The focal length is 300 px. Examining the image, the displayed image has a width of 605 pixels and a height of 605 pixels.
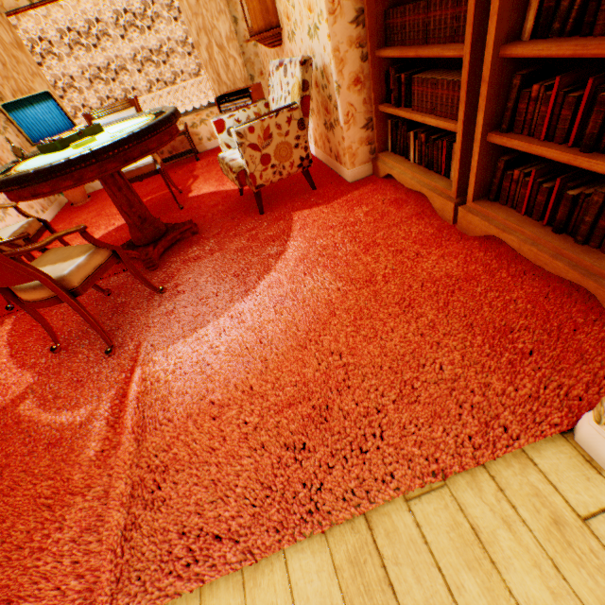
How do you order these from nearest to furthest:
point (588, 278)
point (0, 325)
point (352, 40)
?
1. point (588, 278)
2. point (352, 40)
3. point (0, 325)

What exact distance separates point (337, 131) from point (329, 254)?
62.0 inches

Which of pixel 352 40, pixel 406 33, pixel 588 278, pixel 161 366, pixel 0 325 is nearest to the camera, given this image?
pixel 588 278

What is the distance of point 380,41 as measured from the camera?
2.55 metres

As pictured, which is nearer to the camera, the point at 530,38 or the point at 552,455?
the point at 552,455

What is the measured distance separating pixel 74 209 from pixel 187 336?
5.01 m

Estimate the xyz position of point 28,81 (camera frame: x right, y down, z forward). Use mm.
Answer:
(-4347, -3506, 4805)

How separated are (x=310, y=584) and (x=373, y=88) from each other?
346 cm

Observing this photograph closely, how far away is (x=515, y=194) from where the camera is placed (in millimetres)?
1861

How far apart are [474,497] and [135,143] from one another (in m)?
2.83

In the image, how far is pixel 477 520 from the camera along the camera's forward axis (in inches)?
43.3

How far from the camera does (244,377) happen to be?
1781 millimetres

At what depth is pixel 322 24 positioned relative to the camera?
2.57 m

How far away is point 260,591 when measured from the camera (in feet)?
3.63

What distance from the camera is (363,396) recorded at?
5.00 ft

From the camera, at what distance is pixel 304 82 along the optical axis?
9.07 ft

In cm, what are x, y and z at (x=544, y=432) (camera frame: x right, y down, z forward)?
(97, 52, 122)

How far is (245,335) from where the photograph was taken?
2057 mm

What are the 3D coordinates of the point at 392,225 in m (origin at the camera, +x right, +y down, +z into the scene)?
(0.76, -0.65, 2.54)

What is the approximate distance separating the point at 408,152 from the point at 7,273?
122 inches

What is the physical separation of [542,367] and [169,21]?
706 cm

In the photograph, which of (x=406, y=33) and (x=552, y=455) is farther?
(x=406, y=33)

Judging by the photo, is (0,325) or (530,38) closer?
(530,38)
